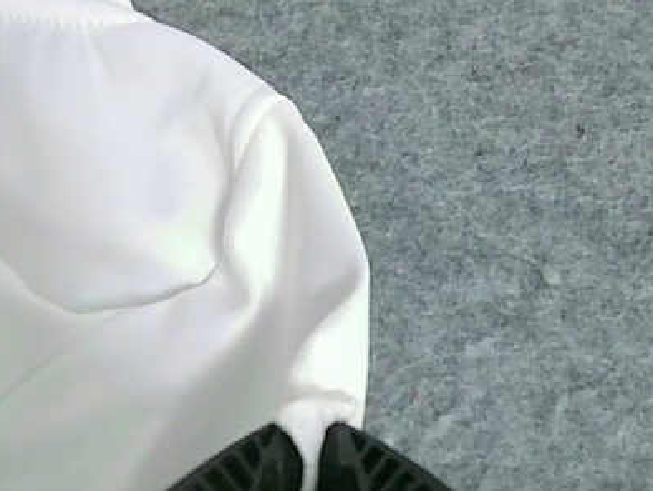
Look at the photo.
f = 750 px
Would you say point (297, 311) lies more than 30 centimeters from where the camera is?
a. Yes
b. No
b

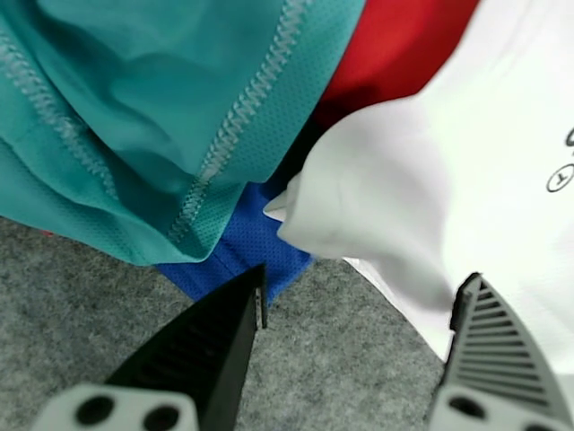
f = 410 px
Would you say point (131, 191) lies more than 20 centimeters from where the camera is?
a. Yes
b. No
b

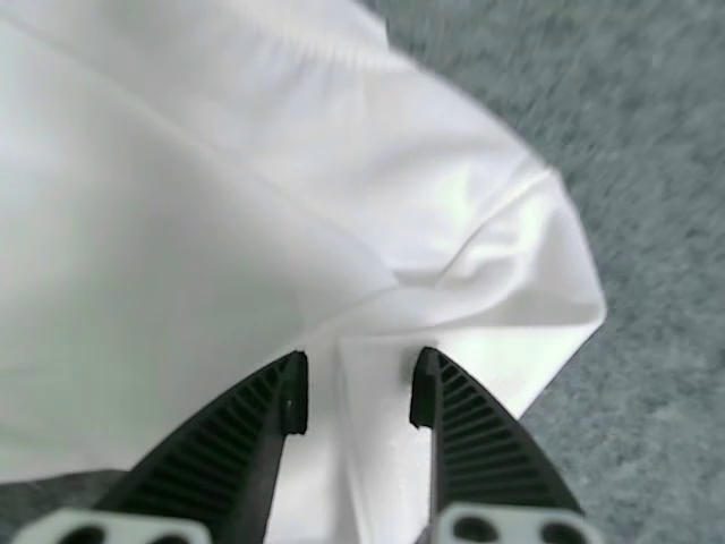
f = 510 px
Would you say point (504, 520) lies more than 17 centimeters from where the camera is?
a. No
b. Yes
a

